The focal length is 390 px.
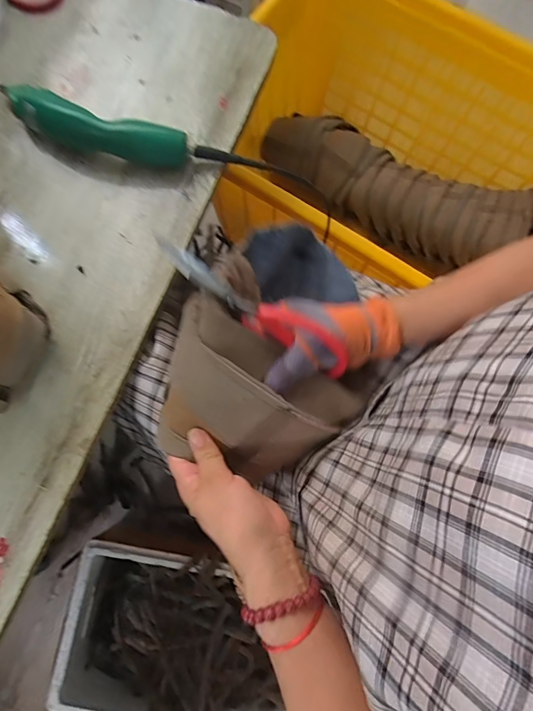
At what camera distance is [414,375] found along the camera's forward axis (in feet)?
0.98

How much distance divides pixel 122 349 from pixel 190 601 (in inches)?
19.83

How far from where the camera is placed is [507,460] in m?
0.18

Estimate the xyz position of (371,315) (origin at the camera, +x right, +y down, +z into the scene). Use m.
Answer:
(0.093, -0.036, 0.353)

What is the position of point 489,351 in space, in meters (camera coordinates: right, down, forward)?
(0.131, -0.003, 0.237)

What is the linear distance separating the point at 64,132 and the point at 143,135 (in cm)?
8.8

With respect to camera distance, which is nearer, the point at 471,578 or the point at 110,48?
the point at 471,578

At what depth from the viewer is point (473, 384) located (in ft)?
0.74

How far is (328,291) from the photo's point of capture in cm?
43.0

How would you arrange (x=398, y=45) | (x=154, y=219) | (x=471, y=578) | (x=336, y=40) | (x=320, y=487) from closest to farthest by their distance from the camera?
(x=471, y=578) < (x=320, y=487) < (x=154, y=219) < (x=398, y=45) < (x=336, y=40)

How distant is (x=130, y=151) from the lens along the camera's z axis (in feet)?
1.42

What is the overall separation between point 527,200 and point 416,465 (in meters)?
0.90

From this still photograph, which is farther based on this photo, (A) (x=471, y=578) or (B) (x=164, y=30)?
(B) (x=164, y=30)

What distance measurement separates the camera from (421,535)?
0.20 meters

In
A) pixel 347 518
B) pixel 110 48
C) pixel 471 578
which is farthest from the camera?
pixel 110 48

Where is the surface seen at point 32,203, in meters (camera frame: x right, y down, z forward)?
(-0.267, -0.173, 0.434)

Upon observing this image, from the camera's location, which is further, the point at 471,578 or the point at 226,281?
the point at 226,281

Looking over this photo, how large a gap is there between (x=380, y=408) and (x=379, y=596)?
0.16 meters

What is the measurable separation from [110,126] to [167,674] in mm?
795

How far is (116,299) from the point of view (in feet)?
1.37

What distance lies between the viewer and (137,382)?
40.8cm

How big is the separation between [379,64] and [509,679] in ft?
3.30

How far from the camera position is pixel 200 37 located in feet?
1.65
